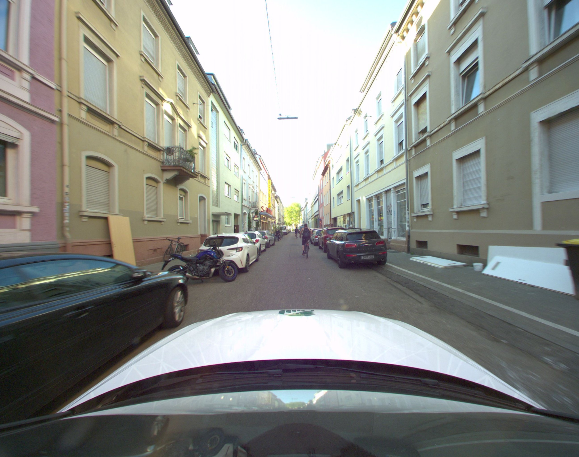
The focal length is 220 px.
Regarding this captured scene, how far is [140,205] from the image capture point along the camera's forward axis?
870 centimetres

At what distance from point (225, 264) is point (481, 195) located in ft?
26.5

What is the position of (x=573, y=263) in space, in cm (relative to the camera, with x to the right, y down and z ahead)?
(491, 63, 380)

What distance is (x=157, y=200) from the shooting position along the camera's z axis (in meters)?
10.1

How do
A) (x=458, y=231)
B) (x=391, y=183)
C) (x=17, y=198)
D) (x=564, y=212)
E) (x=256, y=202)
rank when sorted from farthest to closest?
1. (x=256, y=202)
2. (x=391, y=183)
3. (x=458, y=231)
4. (x=17, y=198)
5. (x=564, y=212)

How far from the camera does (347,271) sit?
7599mm

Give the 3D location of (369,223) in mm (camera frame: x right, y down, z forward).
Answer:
(6010, -283, 17193)

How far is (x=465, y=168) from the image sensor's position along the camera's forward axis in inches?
293

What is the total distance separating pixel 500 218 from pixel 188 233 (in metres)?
13.6

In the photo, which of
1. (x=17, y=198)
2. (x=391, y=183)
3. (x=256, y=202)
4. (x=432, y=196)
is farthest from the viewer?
(x=256, y=202)

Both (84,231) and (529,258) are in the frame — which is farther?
(84,231)

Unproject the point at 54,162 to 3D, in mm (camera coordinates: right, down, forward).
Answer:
(-6203, -1659, 5617)

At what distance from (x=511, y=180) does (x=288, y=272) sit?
6723mm

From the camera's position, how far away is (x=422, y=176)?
391 inches

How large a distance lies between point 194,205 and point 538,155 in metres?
14.6

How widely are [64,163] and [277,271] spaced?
6728mm

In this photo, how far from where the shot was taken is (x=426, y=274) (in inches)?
250

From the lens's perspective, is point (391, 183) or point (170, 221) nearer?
point (170, 221)

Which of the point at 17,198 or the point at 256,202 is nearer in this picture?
the point at 17,198

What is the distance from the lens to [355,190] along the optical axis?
19813 mm

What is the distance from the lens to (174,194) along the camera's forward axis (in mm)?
11262

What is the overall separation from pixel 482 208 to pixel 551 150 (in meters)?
1.98

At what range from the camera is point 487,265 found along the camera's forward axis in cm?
597
